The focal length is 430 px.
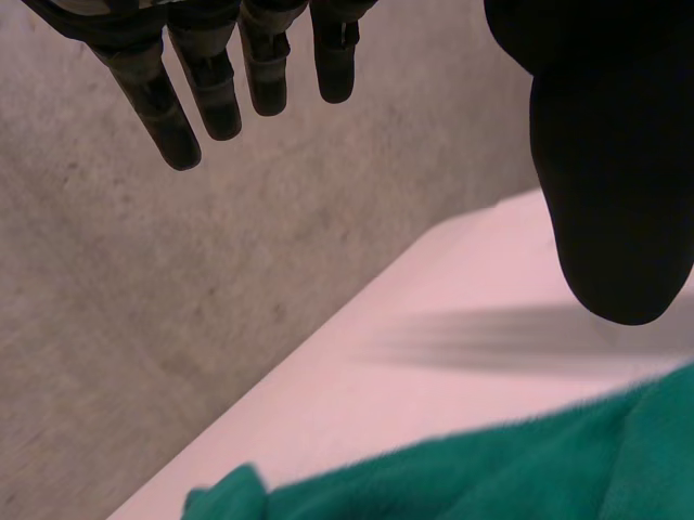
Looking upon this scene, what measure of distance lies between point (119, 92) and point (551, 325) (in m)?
0.67

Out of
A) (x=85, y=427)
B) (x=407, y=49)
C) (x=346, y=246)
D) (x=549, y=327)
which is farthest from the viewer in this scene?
(x=407, y=49)

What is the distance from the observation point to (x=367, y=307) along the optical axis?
2.405 feet

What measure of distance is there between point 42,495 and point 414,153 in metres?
0.89

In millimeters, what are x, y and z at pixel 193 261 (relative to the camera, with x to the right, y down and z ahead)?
(-245, -3, 673)

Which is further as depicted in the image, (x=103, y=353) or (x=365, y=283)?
(x=365, y=283)

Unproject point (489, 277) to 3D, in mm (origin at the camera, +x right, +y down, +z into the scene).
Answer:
(185, 19, 557)

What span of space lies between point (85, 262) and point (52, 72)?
0.905ft

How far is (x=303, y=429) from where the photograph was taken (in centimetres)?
47.4

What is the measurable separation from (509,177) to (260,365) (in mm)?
868

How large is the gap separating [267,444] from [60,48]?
623 mm

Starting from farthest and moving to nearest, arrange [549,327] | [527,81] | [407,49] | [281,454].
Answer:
[527,81]
[407,49]
[281,454]
[549,327]

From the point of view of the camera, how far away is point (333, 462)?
390 millimetres

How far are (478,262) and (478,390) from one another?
28.8 centimetres

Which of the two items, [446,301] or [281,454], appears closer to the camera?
[281,454]

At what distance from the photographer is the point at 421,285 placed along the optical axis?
67.5 cm

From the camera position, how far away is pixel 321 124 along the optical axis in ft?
2.79

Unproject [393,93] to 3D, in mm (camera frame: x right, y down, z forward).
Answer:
(103, -391, 976)

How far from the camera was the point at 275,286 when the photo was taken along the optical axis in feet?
2.45

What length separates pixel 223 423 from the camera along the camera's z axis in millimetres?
625

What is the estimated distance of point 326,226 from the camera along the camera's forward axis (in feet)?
2.71

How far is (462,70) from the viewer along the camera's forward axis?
3.716 feet

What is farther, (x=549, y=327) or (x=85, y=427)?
(x=85, y=427)
